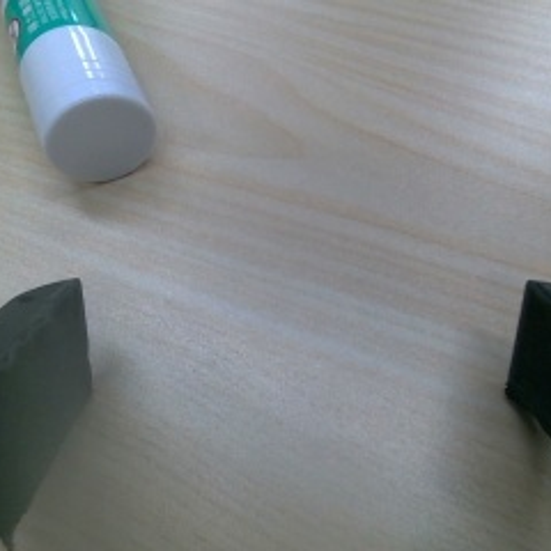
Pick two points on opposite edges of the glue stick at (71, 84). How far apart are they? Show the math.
Real size: about 2.4 cm
Opposite edges: (26, 99), (129, 67)
Apparent size = sqrt((129 - 26)^2 + (99 - 67)^2) = 108 px
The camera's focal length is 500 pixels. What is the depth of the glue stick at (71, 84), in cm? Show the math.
Depth = focal length * real size / apparent size = 500 * 2.4 / 108 = 11.1 cm
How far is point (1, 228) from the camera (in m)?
0.12
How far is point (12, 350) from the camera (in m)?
0.07
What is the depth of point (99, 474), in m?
0.09
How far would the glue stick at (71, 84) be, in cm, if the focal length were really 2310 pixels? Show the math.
Depth = focal length * real size / apparent size = 2310 * 2.4 / 108 = 51.3 cm
